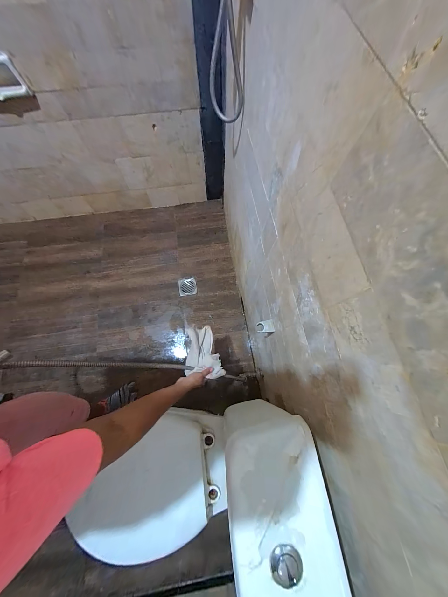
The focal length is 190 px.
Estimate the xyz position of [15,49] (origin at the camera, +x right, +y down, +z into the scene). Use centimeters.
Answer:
(-70.5, -84.0, 65.2)

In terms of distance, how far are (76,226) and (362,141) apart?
5.348 feet

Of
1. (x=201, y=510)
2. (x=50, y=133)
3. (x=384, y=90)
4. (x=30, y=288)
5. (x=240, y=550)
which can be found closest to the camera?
(x=384, y=90)

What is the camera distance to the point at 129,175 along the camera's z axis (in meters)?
1.147

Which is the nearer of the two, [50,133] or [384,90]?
[384,90]

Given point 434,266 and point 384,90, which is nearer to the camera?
point 434,266

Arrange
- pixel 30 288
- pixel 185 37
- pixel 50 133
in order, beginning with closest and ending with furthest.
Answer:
pixel 185 37
pixel 50 133
pixel 30 288

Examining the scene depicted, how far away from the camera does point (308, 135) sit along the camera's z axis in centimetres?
29.8

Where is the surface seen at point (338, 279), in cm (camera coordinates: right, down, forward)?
(16.3, -2.7, 27.6)

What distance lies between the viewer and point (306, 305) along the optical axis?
376 millimetres

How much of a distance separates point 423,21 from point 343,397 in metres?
0.391

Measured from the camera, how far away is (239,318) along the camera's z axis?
115.0 centimetres

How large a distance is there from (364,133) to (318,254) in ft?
0.486

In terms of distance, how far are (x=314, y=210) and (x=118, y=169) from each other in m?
1.245

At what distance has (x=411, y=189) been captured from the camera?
16.8 centimetres

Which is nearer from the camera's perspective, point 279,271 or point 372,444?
point 372,444

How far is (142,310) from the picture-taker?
1.160 meters

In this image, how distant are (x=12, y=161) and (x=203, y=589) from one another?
2.113 m

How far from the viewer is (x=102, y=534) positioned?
0.540 metres

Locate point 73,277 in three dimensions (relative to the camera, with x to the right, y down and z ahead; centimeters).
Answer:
(-94.2, -12.8, 120.9)

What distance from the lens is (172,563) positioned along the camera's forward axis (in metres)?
0.878

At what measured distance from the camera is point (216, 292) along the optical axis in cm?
120.7

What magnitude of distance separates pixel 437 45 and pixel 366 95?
0.223ft
